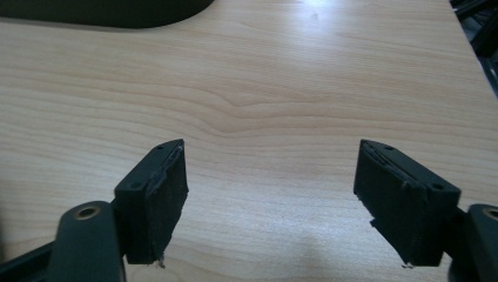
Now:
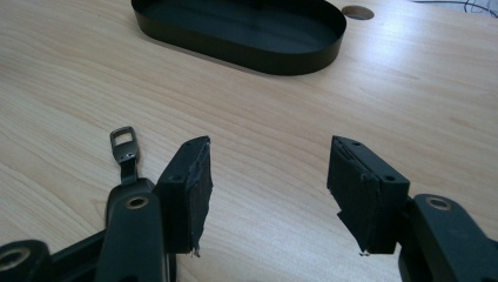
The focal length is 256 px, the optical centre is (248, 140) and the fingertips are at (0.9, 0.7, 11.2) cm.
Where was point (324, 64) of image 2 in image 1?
[202, 5]
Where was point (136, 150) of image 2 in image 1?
out of view
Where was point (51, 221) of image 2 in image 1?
out of view
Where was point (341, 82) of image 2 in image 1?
[222, 21]
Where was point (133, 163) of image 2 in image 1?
out of view
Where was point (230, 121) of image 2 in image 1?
[90, 87]
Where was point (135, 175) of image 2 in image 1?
out of view
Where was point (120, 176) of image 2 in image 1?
out of view
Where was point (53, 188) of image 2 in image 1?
out of view
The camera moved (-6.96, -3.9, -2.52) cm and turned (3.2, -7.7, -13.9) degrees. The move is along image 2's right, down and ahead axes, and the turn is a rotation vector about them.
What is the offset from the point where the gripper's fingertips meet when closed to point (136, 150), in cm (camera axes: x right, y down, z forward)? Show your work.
In image 1: out of view, so can't triangulate
Depth ≈ 21.4 cm
Right of the camera = (x − centre x) × depth / focal length = (136 − 248) × 21.4 / 256 = -9.4 cm
Down from the camera = (y − centre y) × depth / focal length = (150 − 140) × 21.4 / 256 = 0.8 cm
Offset = (right, down, depth) − fingertips = (-9.4, 0.8, 21.4) − (0.9, 0.7, 11.2) = (-10.3, 0.1, 10.2) cm
Is that point where the fingertips would close? no
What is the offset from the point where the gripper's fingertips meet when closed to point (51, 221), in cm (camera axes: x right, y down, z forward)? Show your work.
In image 1: out of view, so can't triangulate
Depth ≈ 18.5 cm
Right of the camera ≈ -14.4 cm
Down from the camera ≈ 5.9 cm
Offset = (right, down, depth) − fingertips = (-14.4, 5.9, 18.5) − (0.9, 0.7, 11.2) = (-15.3, 5.2, 7.3) cm
Is that point where the fingertips would close? no
